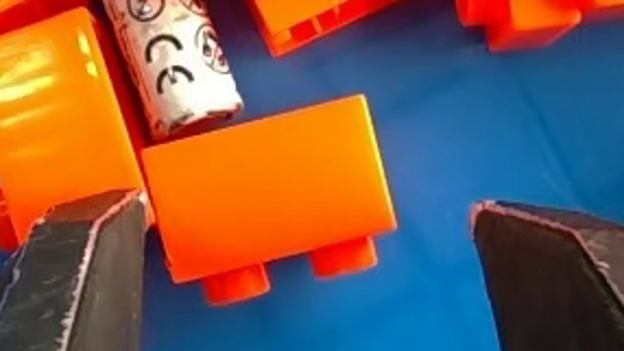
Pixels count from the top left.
(1) How long is the orange brick located at (258, 192) at its longest point?
Solution: Around 30mm long.
(2) Grasp planning: width of the orange brick located at (258, 192)?
Solution: Best guess: 18mm.
(3) What's the distance to the silver battery located at (158, 9) from the camera position?
Solution: I'd say 113mm.
